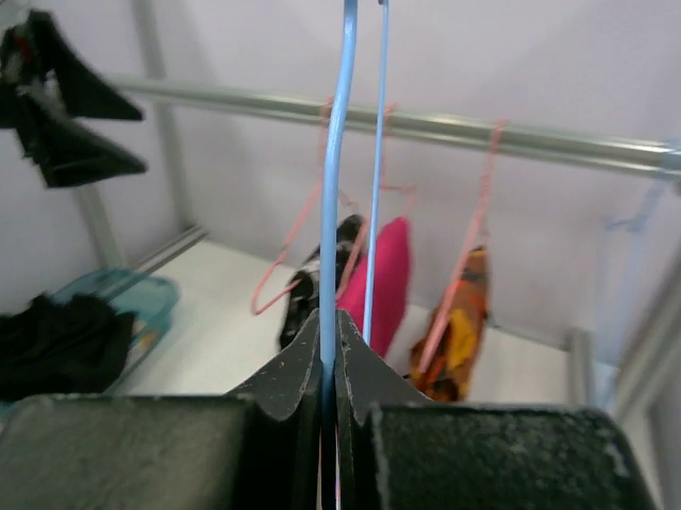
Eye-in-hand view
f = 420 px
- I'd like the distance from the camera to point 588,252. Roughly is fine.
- 78 centimeters
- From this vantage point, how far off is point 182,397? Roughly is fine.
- 3 centimeters
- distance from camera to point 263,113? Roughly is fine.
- 58 centimeters
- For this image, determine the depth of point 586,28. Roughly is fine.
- 61 centimeters
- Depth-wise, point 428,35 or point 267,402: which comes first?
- point 267,402
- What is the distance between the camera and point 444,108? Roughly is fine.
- 76 centimeters
